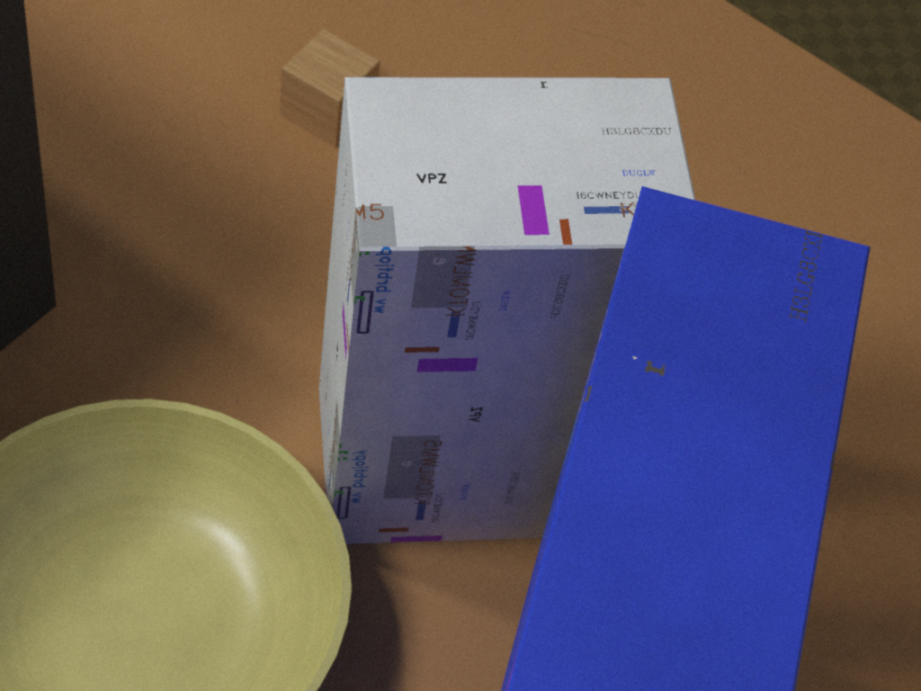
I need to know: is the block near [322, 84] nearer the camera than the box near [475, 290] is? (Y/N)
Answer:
N.
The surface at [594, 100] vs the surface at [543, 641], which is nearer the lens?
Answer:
The surface at [543, 641].
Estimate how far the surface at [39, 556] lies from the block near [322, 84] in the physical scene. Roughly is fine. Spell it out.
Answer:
Twenty-two centimetres.
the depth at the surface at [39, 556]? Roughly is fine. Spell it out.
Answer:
Sixty-six centimetres.
